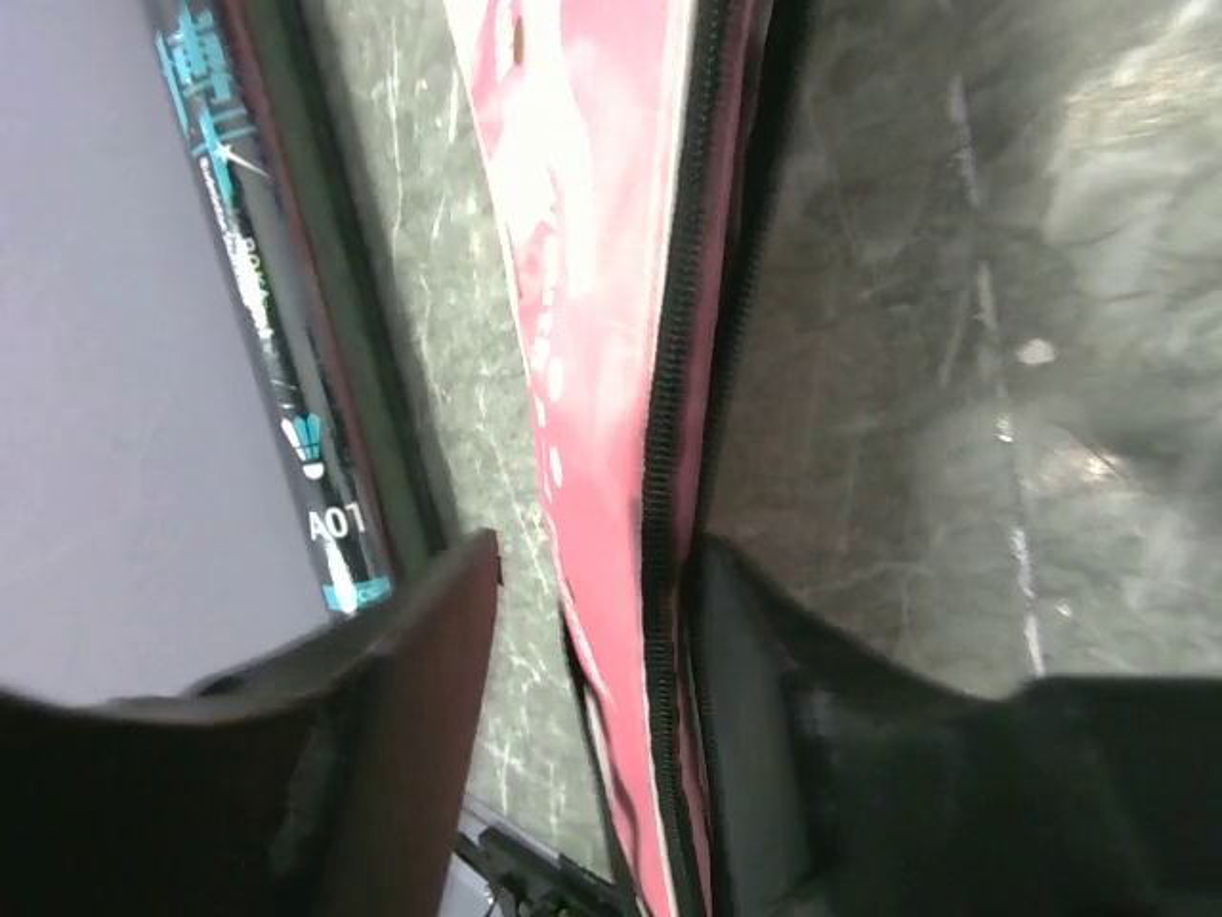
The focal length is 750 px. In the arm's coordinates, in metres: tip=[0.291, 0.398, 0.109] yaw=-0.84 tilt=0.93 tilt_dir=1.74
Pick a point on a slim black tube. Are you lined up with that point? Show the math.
Slim black tube: at (294, 354)
Spot straight below the gripper: (856, 431)
Offset right in the image ≈ -0.242 m
Offset up in the image ≈ -0.020 m (measured in the arm's xy plane; from this camera angle, the point appears above the landing spot)
Image right, in the arm's axes = (cos(yaw), sin(yaw)) = (cos(-0.84), sin(-0.84)) = (0.667, -0.745)
Image up, in the arm's axes = (-sin(yaw), cos(yaw)) = (0.745, 0.667)
Move = offset right * image right + offset up * image up = -0.242 * (0.667, -0.745) + (-0.020) * (0.745, 0.667) = (-0.176, 0.167) m
New position = tip + move = (0.291, 0.398) + (-0.176, 0.167) = (0.115, 0.565) m
Distance to move = sqrt((-0.176)^2 + 0.167^2) = 0.243 m
Lined up (within 0.02 m)? 0.243 >= 0.02, so no
